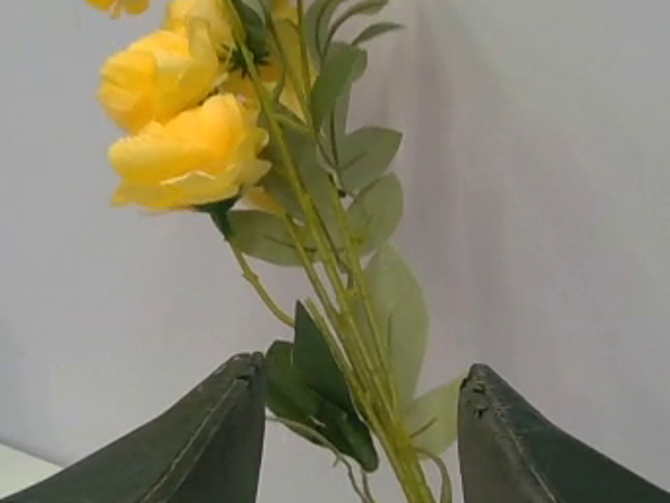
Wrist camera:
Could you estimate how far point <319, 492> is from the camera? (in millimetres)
512 millimetres

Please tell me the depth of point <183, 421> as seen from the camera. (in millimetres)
109 millimetres

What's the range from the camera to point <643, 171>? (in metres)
0.318 metres

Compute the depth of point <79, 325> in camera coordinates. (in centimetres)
60.6 centimetres

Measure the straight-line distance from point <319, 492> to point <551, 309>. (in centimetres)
22.9 centimetres

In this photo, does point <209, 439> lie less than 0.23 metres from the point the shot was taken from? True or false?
true

